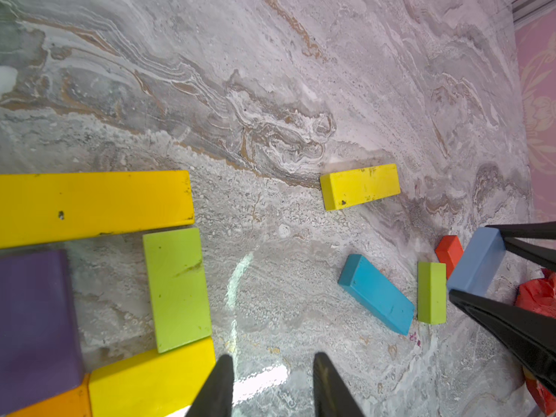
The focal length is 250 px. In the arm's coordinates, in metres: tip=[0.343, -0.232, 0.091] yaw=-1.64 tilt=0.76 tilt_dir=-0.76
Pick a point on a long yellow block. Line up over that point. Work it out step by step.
Long yellow block: pixel (142, 387)
Where the gripper would land: (210, 316)
Offset right in the image ≈ -0.038 m
Offset up in the image ≈ -0.026 m
Image right, in the arm's axes = (cos(yaw), sin(yaw)) = (cos(-1.64), sin(-1.64)) = (-0.069, -0.998)
Image up, in the arm's axes = (-sin(yaw), cos(yaw)) = (0.998, -0.069)
Move = offset right · image right + offset up · image up = -0.038 · (-0.069, -0.998) + (-0.026) · (0.998, -0.069) = (-0.023, 0.040) m
Goal = tip + move = (0.343, -0.232) + (-0.023, 0.040) = (0.320, -0.192) m
Length of the move = √((-0.023)² + 0.040²) = 0.046 m
Lined up before moving (within 0.02 m)? 0.046 ≥ 0.02, so no
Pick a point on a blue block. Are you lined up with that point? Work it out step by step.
Blue block: pixel (363, 281)
Where the gripper would land: (210, 316)
Offset right in the image ≈ 0.127 m
Offset up in the image ≈ 0.014 m
Image right, in the arm's axes = (cos(yaw), sin(yaw)) = (cos(-1.64), sin(-1.64)) = (-0.069, -0.998)
Image up, in the arm's axes = (-sin(yaw), cos(yaw)) = (0.998, -0.069)
Move = offset right · image right + offset up · image up = 0.127 · (-0.069, -0.998) + 0.014 · (0.998, -0.069) = (0.005, -0.128) m
Goal = tip + move = (0.343, -0.232) + (0.005, -0.128) = (0.348, -0.360) m
Length of the move = √(0.005² + (-0.128)²) = 0.128 m
Lined up (within 0.02 m)? 0.128 ≥ 0.02, so no
